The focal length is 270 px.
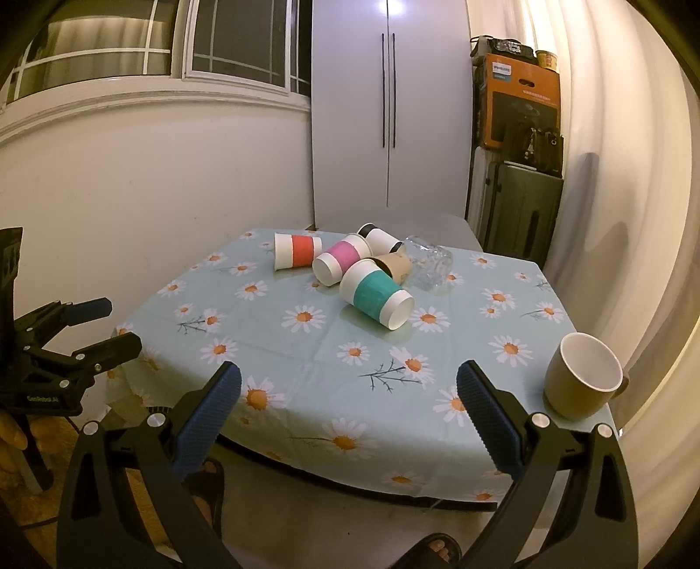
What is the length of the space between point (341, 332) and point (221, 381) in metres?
0.28

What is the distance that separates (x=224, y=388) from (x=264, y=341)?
265mm

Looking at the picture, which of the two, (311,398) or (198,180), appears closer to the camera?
(311,398)

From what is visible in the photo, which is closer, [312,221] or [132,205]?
[132,205]

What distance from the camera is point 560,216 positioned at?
2.802ft

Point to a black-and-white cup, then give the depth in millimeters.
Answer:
(382, 238), 503 millimeters

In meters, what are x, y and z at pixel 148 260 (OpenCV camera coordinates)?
(-0.634, -0.097, 0.684)

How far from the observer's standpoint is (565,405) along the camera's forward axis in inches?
7.84

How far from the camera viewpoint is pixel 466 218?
152.8 centimetres

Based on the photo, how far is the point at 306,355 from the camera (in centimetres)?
32.6

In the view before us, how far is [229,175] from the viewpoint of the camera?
0.98 metres

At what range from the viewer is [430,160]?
142.1cm

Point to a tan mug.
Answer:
(584, 376)

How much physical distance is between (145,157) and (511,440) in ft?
3.12

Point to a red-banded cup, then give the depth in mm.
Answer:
(297, 251), 495 mm

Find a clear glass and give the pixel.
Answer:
[429, 262]

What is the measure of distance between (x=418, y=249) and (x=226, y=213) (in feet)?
2.92

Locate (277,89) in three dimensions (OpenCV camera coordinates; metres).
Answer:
(-0.371, -1.074, 1.106)

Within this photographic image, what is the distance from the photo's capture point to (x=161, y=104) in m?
0.54

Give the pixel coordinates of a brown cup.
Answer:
(396, 265)

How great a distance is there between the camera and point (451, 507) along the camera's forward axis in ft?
1.32

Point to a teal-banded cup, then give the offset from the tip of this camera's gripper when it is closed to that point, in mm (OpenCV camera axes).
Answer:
(377, 294), offset (38, -32, 221)

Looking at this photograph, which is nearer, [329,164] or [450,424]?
[450,424]
